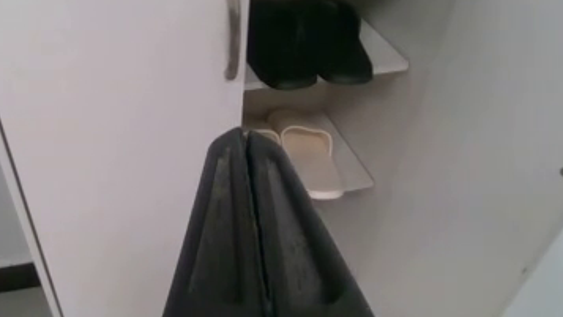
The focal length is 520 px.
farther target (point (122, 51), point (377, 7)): point (377, 7)
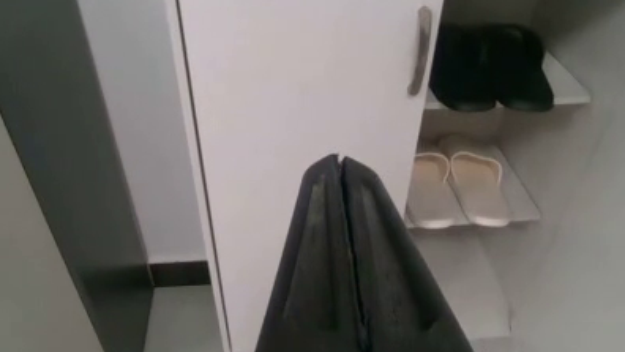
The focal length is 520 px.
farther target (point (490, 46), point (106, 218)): point (106, 218)
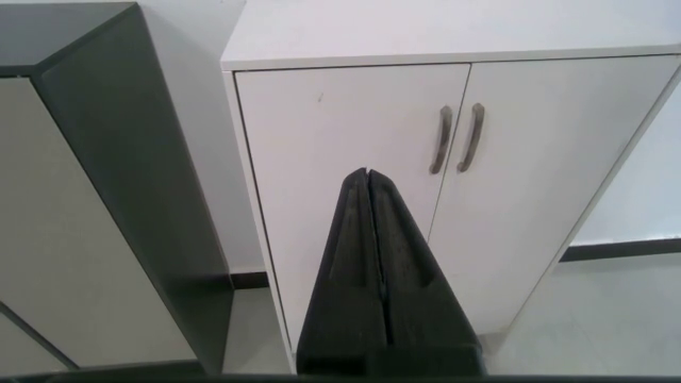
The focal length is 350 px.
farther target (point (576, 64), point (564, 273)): point (564, 273)
